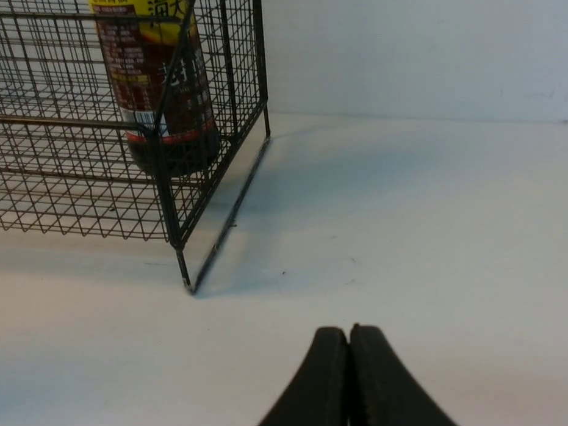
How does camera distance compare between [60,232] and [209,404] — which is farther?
[60,232]

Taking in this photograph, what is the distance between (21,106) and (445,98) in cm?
44.7

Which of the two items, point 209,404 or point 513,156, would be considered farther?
point 513,156

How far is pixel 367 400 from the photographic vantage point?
0.278ft

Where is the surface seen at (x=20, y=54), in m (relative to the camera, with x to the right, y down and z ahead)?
(-0.272, -0.165, 0.605)

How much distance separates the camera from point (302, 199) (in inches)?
18.10

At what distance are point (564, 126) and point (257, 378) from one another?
41.0 centimetres

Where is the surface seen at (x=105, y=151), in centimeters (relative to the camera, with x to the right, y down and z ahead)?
(-16.3, -5.6, 52.8)

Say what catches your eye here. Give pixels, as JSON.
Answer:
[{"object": "mesh", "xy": [163, 85]}, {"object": "rack", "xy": [49, 147]}]

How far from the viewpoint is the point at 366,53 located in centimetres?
54.1

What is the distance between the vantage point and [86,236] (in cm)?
43.5

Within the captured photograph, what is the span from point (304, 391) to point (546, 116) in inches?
21.05

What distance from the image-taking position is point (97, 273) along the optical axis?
15.65 inches

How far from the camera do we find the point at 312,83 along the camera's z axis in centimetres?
57.2

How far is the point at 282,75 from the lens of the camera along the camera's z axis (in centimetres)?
57.5

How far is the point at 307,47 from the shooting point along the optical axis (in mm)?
551

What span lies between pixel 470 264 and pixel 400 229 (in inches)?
2.43

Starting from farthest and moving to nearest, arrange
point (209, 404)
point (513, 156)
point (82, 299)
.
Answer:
point (513, 156)
point (82, 299)
point (209, 404)
